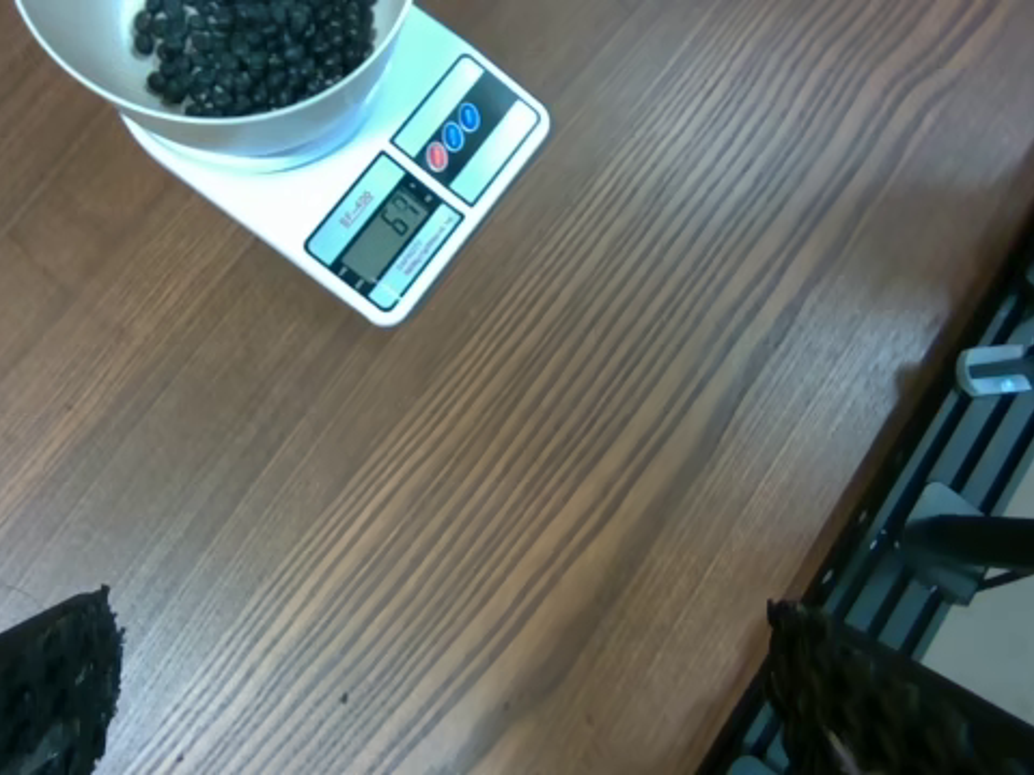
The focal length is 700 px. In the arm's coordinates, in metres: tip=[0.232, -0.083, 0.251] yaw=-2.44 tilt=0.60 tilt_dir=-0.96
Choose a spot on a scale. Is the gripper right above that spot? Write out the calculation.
Scale: at (367, 203)
Spot straight below the gripper: (423, 527)
Gap right in the image: about -0.032 m
Gap up in the image: about 0.164 m
Image right, in the arm's axes = (cos(yaw), sin(yaw)) = (cos(-2.44), sin(-2.44)) = (-0.764, -0.645)
Image up, in the arm's axes = (-sin(yaw), cos(yaw)) = (0.645, -0.764)
Move = gap right * image right + gap up * image up = -0.032 * (-0.764, -0.645) + 0.164 * (0.645, -0.764) = (0.130, -0.105) m
New position = tip + move = (0.232, -0.083) + (0.130, -0.105) = (0.362, -0.188) m
Distance to move = sqrt(0.130^2 + (-0.105)^2) = 0.167 m
Lined up (within 0.02 m)? 0.167 >= 0.02, so no
